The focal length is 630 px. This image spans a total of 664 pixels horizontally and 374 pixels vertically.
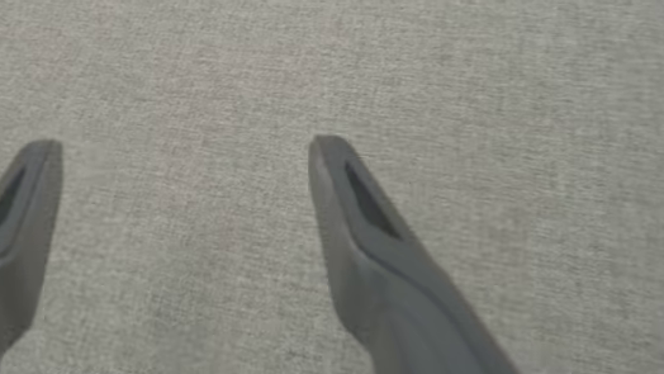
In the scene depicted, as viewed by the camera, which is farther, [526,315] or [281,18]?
[281,18]

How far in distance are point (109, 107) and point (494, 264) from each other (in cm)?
13.0

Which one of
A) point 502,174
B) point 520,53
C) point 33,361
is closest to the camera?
point 33,361

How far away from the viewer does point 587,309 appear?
0.167m

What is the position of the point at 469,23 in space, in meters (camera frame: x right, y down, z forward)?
(0.045, -0.056, 0.216)

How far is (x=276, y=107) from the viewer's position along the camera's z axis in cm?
20.0

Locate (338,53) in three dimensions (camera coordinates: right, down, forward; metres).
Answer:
(0.002, -0.046, 0.210)

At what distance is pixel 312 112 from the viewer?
0.652 ft

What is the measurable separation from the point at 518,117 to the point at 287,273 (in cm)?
8.4

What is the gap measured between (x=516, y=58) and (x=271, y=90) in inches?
3.06

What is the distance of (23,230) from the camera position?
0.082 metres

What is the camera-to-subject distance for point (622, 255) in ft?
0.569

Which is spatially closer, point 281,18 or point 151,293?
point 151,293

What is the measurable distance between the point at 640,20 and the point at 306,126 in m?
0.112

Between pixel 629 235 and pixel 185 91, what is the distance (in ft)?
0.445

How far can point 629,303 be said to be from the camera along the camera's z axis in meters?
0.167

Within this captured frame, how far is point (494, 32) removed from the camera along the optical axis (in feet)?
0.699

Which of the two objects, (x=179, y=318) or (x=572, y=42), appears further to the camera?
(x=572, y=42)

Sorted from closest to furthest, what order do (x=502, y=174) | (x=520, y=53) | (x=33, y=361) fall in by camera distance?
(x=33, y=361) < (x=502, y=174) < (x=520, y=53)

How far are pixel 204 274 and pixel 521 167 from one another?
9.4 centimetres

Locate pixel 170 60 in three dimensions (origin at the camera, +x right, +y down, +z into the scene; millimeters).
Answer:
(-57, -46, 213)

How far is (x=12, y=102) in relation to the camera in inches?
8.11

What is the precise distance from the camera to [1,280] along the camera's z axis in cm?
7.7
